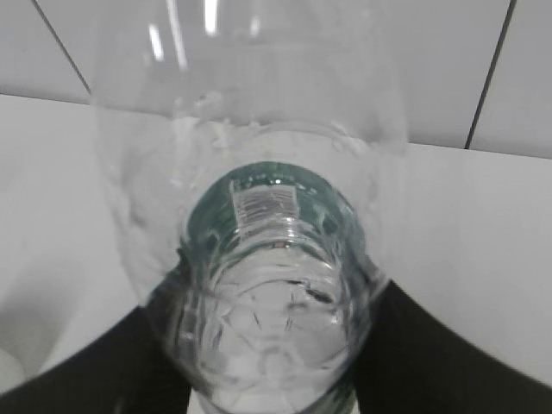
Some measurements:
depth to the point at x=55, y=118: 0.502 m
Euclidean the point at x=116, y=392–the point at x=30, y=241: 0.391 m
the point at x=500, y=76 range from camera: 0.333 m
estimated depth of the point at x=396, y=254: 0.333 m
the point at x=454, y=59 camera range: 0.332 m
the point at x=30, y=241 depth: 0.394 m
